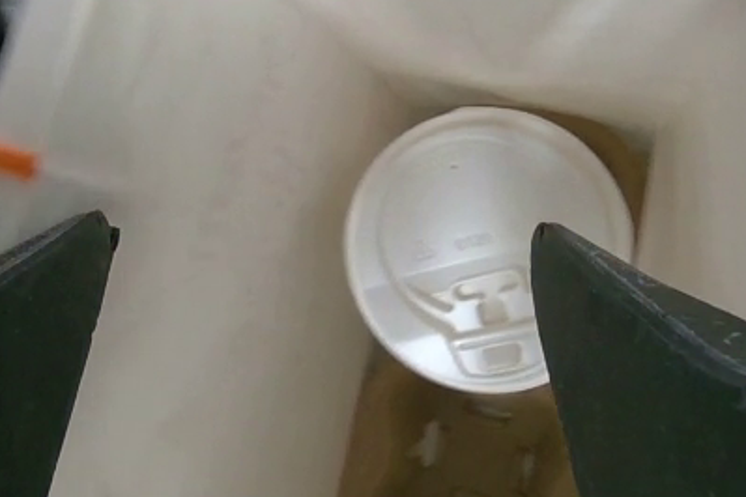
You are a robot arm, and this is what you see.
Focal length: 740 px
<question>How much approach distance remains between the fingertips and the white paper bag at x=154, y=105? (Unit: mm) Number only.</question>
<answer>53</answer>
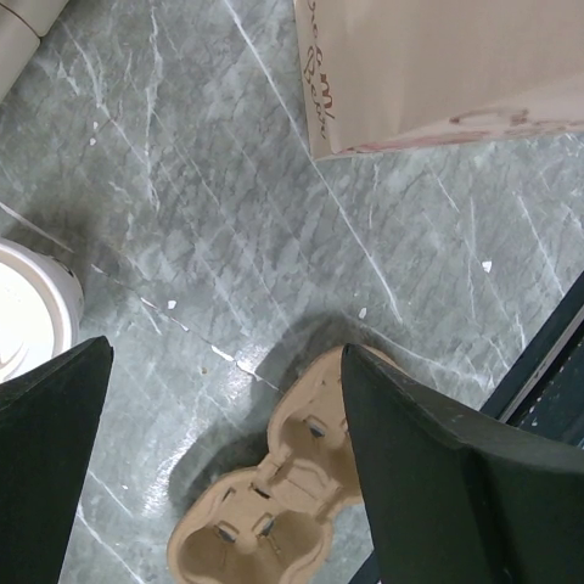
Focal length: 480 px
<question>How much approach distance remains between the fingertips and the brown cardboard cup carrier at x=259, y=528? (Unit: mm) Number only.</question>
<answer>14</answer>
